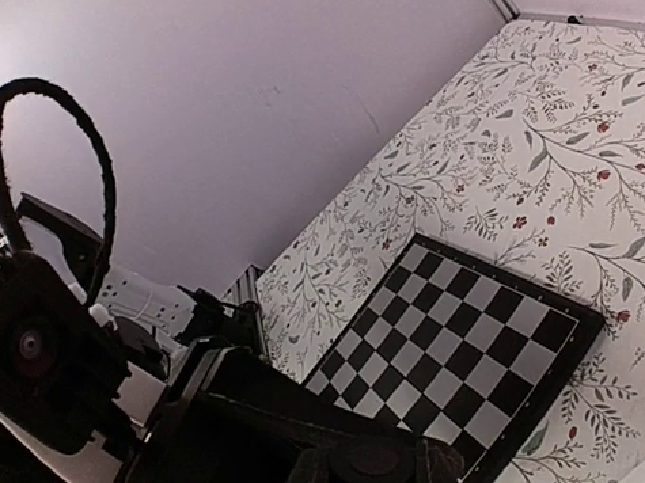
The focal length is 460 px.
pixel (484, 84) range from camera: 68 cm
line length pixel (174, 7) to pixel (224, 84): 17 cm
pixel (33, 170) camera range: 75 cm
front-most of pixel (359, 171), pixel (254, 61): Pixel (254, 61)
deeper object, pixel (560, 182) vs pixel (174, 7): Pixel (174, 7)
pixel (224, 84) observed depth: 77 cm
